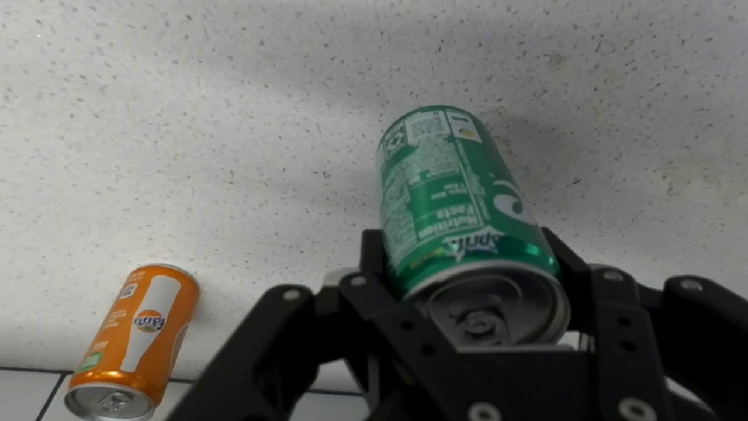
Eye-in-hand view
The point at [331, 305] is 0.171 m above the countertop.
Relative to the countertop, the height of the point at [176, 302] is 0.030 m.
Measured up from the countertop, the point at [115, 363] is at 0.090 m.
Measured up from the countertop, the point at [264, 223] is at 0.000 m.
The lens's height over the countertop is 0.248 m.
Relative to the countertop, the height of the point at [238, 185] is 0.000 m.
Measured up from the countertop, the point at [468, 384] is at 0.209 m.
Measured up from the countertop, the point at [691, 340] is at 0.185 m.
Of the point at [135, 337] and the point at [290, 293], the point at [290, 293] is higher.
